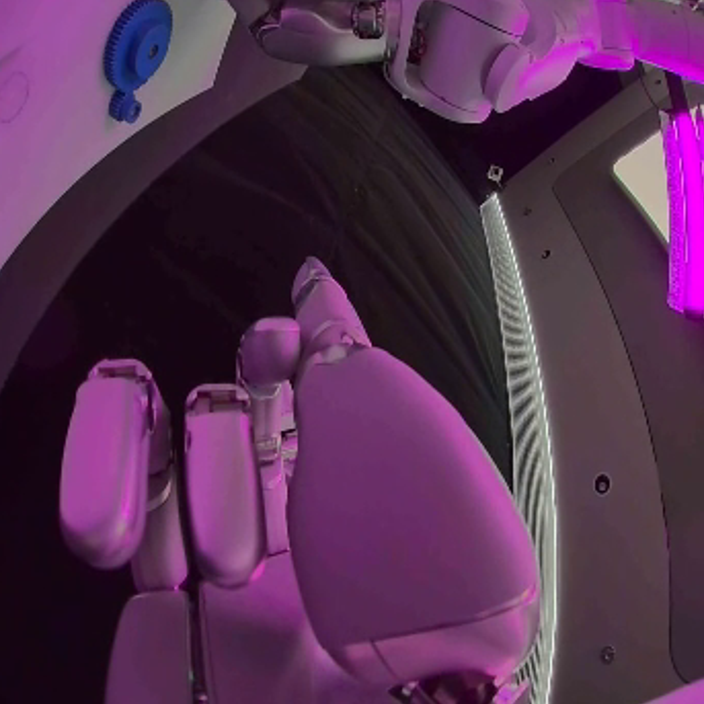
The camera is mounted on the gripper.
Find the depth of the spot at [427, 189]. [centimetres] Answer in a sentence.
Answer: The camera sees the spot at [427, 189] at a depth of 177.4 centimetres.
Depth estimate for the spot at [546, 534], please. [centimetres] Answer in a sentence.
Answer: The depth of the spot at [546, 534] is 105.7 centimetres.
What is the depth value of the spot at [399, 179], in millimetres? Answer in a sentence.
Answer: The camera is separated from the spot at [399, 179] by 1477 millimetres.
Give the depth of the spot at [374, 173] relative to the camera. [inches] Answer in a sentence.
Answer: The spot at [374, 173] sits 51.2 inches from the camera.
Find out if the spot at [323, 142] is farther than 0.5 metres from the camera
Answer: yes
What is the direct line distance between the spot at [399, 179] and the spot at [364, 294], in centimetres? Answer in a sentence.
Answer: The actual distance between the spot at [399, 179] and the spot at [364, 294] is close to 88.5 centimetres.
